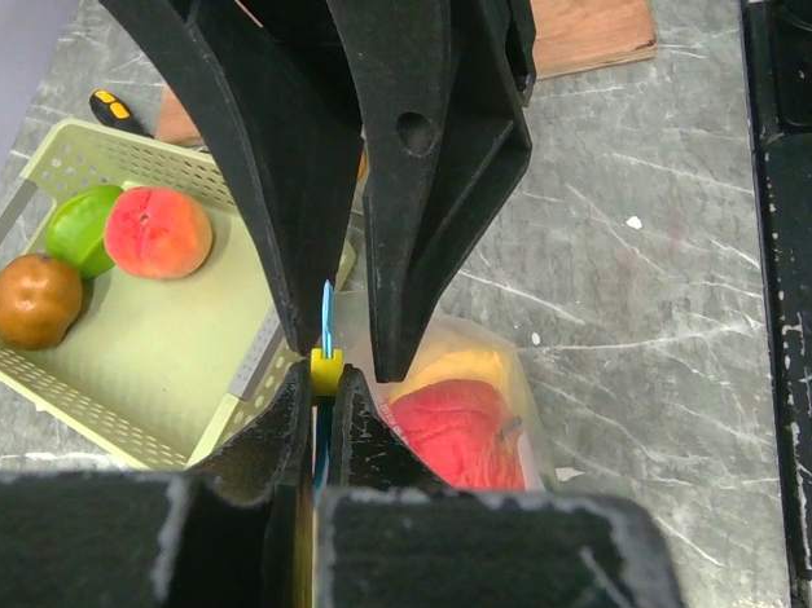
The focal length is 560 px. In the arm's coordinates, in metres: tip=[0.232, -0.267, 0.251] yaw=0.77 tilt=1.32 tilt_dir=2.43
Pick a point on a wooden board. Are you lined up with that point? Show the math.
Wooden board: at (596, 32)
Spot straight below the gripper: (464, 485)
Gap right in the image ≈ 0.129 m
Gap up in the image ≈ 0.332 m
Image right, in the arm's axes = (cos(yaw), sin(yaw)) = (cos(0.77), sin(0.77)) = (0.718, 0.696)
Image up, in the arm's axes = (-sin(yaw), cos(yaw)) = (-0.696, 0.718)
Move = gap right × image right + gap up × image up = 0.129 × (0.718, 0.696) + 0.332 × (-0.696, 0.718) = (-0.138, 0.328) m
Target = tip + move = (0.232, -0.267) + (-0.138, 0.328) = (0.094, 0.061) m
Distance to move = √((-0.138)² + 0.328²) = 0.356 m
Lined up (within 0.02 m)? 0.356 ≥ 0.02, so no
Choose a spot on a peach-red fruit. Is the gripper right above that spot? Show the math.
Peach-red fruit: at (157, 225)
Spot straight below the gripper: (464, 485)
Gap right in the image ≈ -0.207 m
Gap up in the image ≈ 0.186 m
Image right, in the arm's axes = (cos(yaw), sin(yaw)) = (cos(0.77), sin(0.77)) = (0.718, 0.696)
Image up, in the arm's axes = (-sin(yaw), cos(yaw)) = (-0.696, 0.718)
Move = gap right × image right + gap up × image up = -0.207 × (0.718, 0.696) + 0.186 × (-0.696, 0.718) = (-0.278, -0.011) m
Target = tip + move = (0.232, -0.267) + (-0.278, -0.011) = (-0.046, -0.278) m
Distance to move = √((-0.278)² + (-0.011)²) = 0.278 m
Lined up (within 0.02 m)? 0.278 ≥ 0.02, so no
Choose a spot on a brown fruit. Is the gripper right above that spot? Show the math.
Brown fruit: at (35, 291)
Spot straight below the gripper: (464, 485)
Gap right in the image ≈ -0.317 m
Gap up in the image ≈ 0.147 m
Image right, in the arm's axes = (cos(yaw), sin(yaw)) = (cos(0.77), sin(0.77)) = (0.718, 0.696)
Image up, in the arm's axes = (-sin(yaw), cos(yaw)) = (-0.696, 0.718)
Move = gap right × image right + gap up × image up = -0.317 × (0.718, 0.696) + 0.147 × (-0.696, 0.718) = (-0.330, -0.115) m
Target = tip + move = (0.232, -0.267) + (-0.330, -0.115) = (-0.098, -0.382) m
Distance to move = √((-0.330)² + (-0.115)²) = 0.349 m
Lined up (within 0.02 m)? 0.349 ≥ 0.02, so no
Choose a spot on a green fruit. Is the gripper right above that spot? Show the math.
Green fruit: at (73, 242)
Spot straight below the gripper: (464, 485)
Gap right in the image ≈ -0.308 m
Gap up in the image ≈ 0.200 m
Image right, in the arm's axes = (cos(yaw), sin(yaw)) = (cos(0.77), sin(0.77)) = (0.718, 0.696)
Image up, in the arm's axes = (-sin(yaw), cos(yaw)) = (-0.696, 0.718)
Move = gap right × image right + gap up × image up = -0.308 × (0.718, 0.696) + 0.200 × (-0.696, 0.718) = (-0.360, -0.071) m
Target = tip + move = (0.232, -0.267) + (-0.360, -0.071) = (-0.128, -0.338) m
Distance to move = √((-0.360)² + (-0.071)²) = 0.367 m
Lined up (within 0.02 m)? 0.367 ≥ 0.02, so no
